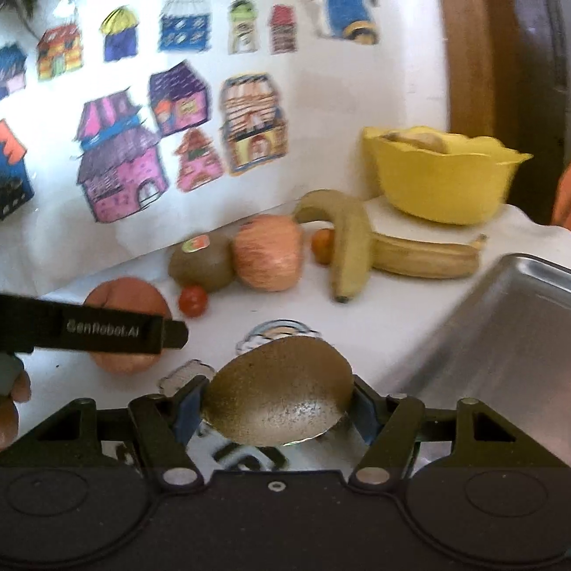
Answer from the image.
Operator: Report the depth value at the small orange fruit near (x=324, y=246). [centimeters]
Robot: Somewhere near 29.2 cm.
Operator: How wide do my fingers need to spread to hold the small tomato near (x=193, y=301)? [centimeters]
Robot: Probably around 2.5 cm.
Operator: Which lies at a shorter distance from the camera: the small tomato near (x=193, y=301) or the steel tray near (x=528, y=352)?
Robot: Pretty sure it's the steel tray.
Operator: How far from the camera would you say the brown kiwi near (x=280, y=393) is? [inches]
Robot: Depth: 4.3 in.
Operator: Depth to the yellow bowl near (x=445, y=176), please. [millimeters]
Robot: Close to 292 mm.
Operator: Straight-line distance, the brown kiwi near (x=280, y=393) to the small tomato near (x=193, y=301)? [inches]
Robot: Somewhere around 6.4 in.
